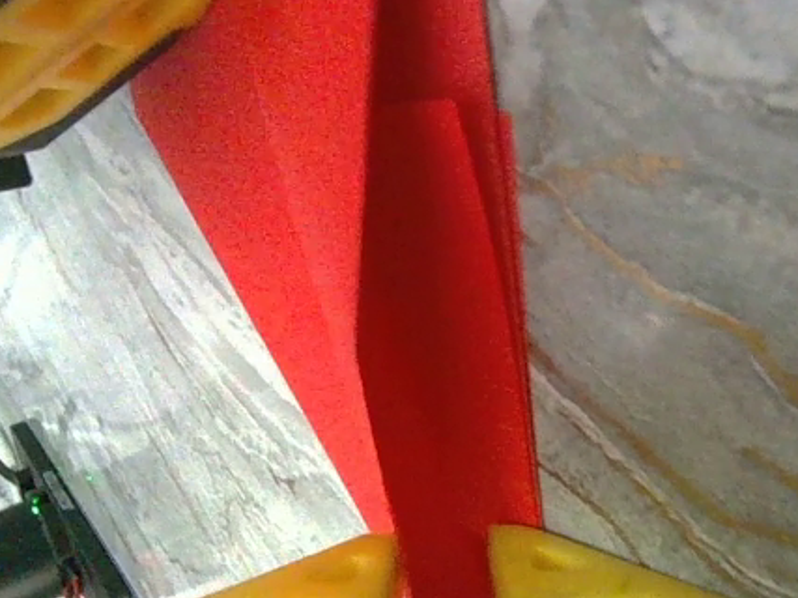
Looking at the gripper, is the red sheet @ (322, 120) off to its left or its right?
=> left
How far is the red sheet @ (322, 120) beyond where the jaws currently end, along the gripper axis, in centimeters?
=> 2.7 centimeters
